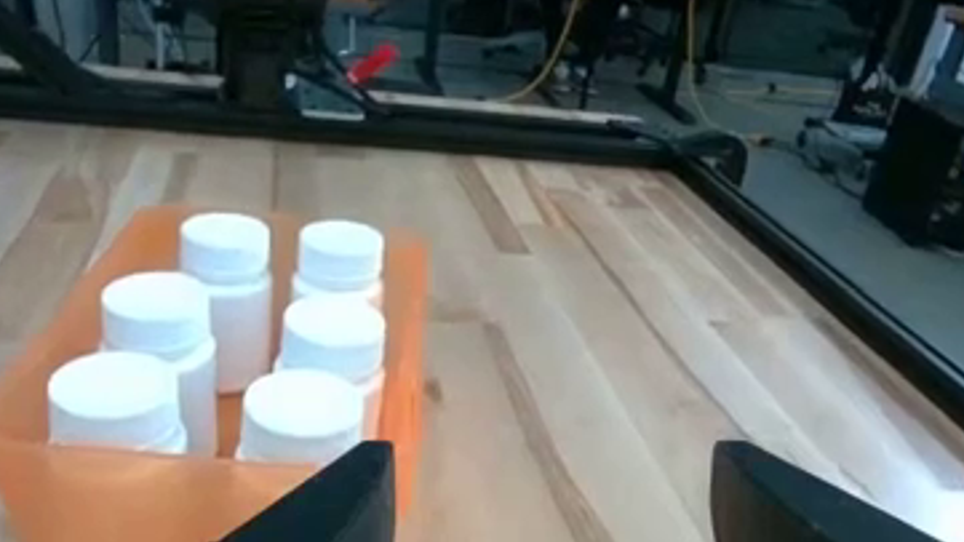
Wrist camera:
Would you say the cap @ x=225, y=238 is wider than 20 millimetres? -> yep
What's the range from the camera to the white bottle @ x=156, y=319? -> 283 millimetres
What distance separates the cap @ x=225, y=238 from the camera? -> 339 millimetres
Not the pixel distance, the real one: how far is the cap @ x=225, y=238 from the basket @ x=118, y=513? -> 135 millimetres
